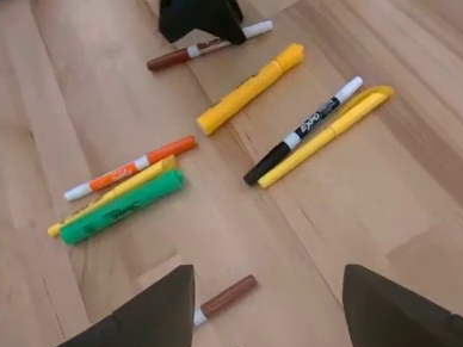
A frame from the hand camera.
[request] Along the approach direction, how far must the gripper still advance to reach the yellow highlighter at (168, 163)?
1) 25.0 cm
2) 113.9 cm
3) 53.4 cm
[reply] 1)
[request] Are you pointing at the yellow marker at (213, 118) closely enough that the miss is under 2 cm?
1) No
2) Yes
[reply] 1)
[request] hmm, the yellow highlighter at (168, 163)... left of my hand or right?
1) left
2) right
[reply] 1)
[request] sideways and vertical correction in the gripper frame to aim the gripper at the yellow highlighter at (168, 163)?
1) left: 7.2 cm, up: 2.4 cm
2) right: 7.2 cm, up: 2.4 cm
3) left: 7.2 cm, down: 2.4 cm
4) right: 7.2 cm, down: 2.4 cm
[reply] 3)
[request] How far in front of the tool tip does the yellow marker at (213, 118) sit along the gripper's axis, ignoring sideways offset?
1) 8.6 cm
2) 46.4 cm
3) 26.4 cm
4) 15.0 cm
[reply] 3)
